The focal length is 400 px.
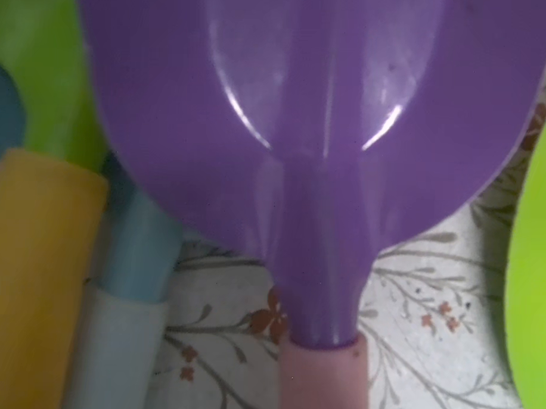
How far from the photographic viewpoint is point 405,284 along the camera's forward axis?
0.11m

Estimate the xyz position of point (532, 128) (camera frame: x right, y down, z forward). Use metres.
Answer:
(0.073, -0.020, 0.106)

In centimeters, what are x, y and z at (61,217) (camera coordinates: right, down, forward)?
(-3.6, 0.2, 7.4)

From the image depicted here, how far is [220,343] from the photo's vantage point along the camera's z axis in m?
0.10

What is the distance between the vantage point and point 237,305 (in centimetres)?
10.1

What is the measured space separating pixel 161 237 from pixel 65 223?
1.9 centimetres

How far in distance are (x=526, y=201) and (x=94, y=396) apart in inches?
4.28

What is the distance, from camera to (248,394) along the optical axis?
0.340 feet

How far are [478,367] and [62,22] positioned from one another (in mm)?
128

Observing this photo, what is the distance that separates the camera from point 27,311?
0.07 meters

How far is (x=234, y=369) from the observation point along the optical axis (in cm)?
10.2

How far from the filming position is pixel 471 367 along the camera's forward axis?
0.363ft

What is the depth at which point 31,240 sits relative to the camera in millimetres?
72

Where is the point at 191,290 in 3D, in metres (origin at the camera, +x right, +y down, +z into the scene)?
(-0.019, 0.020, 0.100)

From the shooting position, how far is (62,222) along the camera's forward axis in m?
0.07

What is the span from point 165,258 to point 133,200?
1.3cm

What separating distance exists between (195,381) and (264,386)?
0.02m

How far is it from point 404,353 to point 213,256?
0.06m
